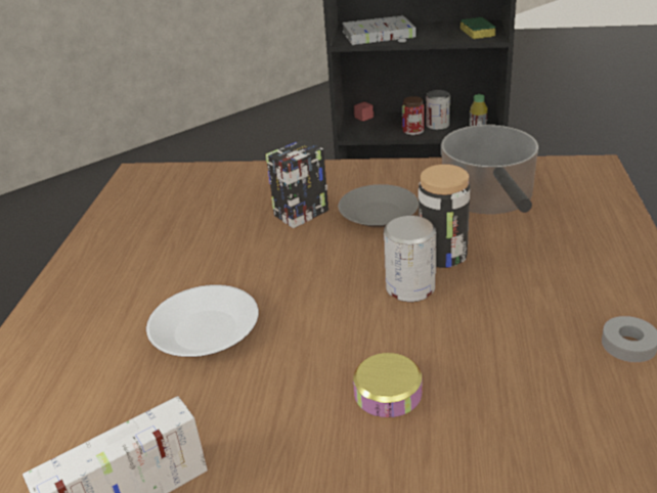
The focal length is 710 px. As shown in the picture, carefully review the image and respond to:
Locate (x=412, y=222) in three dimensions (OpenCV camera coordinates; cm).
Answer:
(12.3, -3.5, 103.1)

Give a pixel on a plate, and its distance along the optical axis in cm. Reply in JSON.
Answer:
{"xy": [378, 205], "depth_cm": 128.8}

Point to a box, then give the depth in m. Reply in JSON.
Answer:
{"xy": [298, 182], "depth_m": 1.214}

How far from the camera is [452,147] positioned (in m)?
1.32

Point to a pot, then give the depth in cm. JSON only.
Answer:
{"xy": [488, 178], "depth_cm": 120.1}

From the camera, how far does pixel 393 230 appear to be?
3.335 feet

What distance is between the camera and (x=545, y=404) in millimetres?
866

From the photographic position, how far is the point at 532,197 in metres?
1.28

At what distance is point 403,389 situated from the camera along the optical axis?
85.9 cm

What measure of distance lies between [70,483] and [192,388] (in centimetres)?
23.9

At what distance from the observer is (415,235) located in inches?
39.41

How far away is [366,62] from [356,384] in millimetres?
1650

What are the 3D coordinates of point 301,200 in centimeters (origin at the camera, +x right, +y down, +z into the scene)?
(-4.7, -7.9, 123.6)

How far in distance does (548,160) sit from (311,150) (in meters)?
0.50

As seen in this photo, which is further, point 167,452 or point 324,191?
point 324,191

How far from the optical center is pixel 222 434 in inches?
34.25

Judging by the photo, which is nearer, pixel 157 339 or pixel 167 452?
pixel 167 452

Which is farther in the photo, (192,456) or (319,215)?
(319,215)

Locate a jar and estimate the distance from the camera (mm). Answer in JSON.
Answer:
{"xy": [446, 211], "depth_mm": 1053}

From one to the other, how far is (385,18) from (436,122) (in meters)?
0.36

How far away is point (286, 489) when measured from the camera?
31.32 inches
